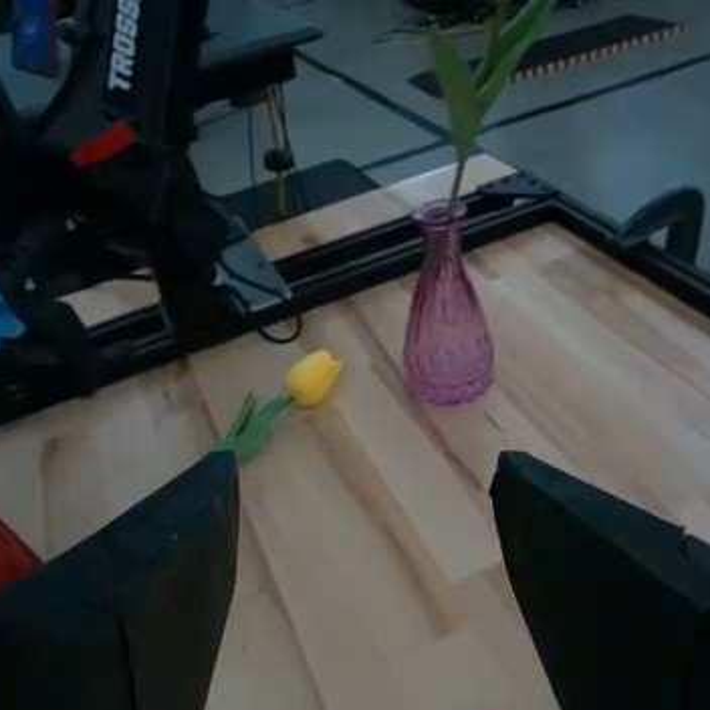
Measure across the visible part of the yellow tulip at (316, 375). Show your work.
Actual span ≈ 4.5 cm
Edges: (293, 399), (334, 358)
Span in the image = √((334 - 293)² + (399 - 358)²) = 58 px
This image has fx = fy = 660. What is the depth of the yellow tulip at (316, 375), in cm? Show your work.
Depth = focal length × actual span / span in the image = 660 × 4.5 / 58 = 51.2 cm
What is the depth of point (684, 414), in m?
0.441
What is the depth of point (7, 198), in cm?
40.9
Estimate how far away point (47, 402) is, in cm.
56.4
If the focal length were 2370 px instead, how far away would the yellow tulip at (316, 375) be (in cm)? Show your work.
Depth = focal length × actual span / span in the image = 2370 × 4.5 / 58 = 183.9 cm
